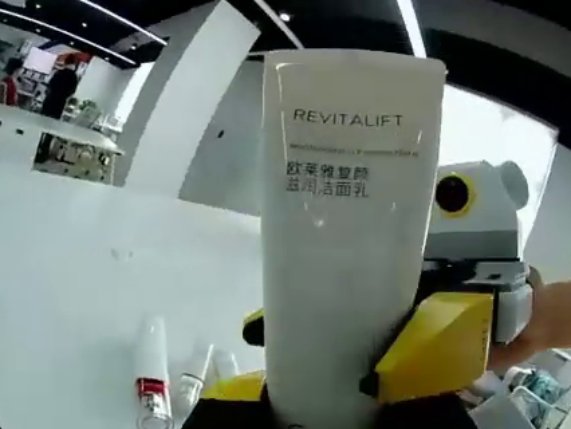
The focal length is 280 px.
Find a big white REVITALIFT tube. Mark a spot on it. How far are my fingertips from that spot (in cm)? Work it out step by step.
Where the fingertips would meet: pixel (318, 349), depth ≈ 12.4 cm
Big white REVITALIFT tube: pixel (351, 117), depth ≈ 6.0 cm
Forward = object depth - fingertip depth = 6.0 - 12.4 = -6.4 cm
Right of the fingertips ≈ 0.9 cm
Down from the fingertips ≈ -7.8 cm
Total distance = √(forward² + right² + down²) = √((-6.4)² + 0.9² + (-7.8)²) = 10.1 cm
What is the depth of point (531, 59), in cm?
156.7
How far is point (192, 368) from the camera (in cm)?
29.0
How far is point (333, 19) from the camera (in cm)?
229.1
